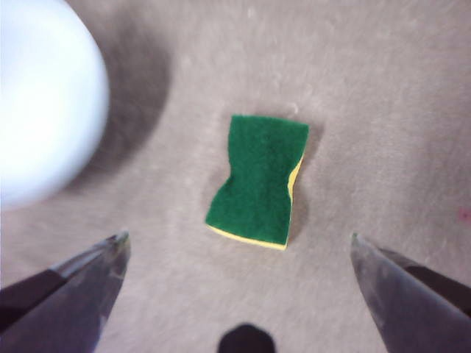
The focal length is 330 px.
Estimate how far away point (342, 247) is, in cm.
26.5
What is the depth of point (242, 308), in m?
0.269
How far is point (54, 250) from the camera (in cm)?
31.4
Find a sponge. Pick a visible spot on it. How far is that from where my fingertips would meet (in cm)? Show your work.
Where the fingertips would meet: at (241, 239), depth ≈ 13.4 cm
Sponge: at (257, 179), depth ≈ 26.0 cm
Forward = object depth - fingertip depth = 26.0 - 13.4 = 12.6 cm
Right of the fingertips ≈ 1.3 cm
Down from the fingertips ≈ -2.3 cm
Distance = √(forward² + right² + down²) = √(12.6² + 1.3² + (-2.3)²) = 12.9 cm
